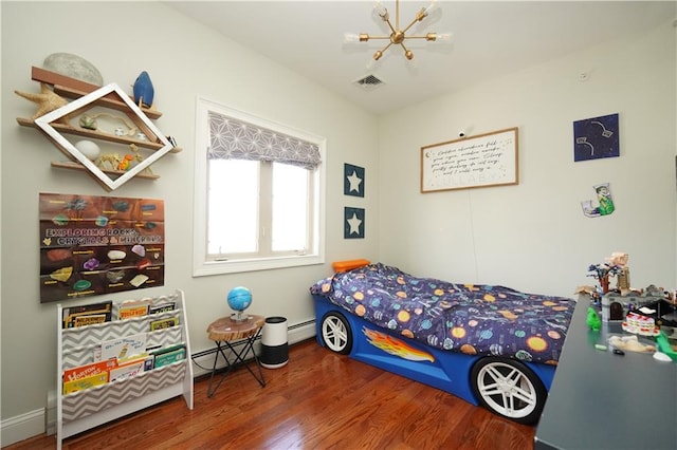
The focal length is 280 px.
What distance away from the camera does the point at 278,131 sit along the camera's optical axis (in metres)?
2.71

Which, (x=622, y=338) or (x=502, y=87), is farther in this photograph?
(x=502, y=87)

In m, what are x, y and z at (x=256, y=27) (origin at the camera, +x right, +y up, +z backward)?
(-0.66, 1.59, -2.25)

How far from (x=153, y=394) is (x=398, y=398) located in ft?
5.19

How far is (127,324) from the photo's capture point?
1.71m

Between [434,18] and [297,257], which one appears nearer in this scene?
[434,18]

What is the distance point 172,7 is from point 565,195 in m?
3.54

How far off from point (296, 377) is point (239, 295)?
784 millimetres

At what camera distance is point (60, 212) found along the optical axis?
1599 millimetres

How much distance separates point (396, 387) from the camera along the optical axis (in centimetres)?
205

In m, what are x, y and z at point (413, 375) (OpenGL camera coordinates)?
(0.56, -1.14, -2.12)

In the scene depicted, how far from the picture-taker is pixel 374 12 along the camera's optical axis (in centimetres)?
205

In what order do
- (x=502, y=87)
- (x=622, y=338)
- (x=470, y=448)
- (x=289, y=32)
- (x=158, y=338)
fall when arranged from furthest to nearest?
(x=502, y=87) → (x=289, y=32) → (x=158, y=338) → (x=470, y=448) → (x=622, y=338)

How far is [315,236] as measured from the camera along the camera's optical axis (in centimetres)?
308

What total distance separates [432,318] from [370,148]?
245cm

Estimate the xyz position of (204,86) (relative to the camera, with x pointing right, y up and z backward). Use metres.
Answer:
(-1.06, 1.10, -2.21)

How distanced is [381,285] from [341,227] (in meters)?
0.99

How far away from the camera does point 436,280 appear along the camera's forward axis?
9.45 ft

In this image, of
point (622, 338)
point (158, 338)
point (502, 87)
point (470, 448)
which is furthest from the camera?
point (502, 87)

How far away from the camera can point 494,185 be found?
114 inches

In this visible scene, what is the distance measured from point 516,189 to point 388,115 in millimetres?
1860

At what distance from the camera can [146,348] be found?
1.73m

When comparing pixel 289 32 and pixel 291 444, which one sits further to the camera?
pixel 289 32
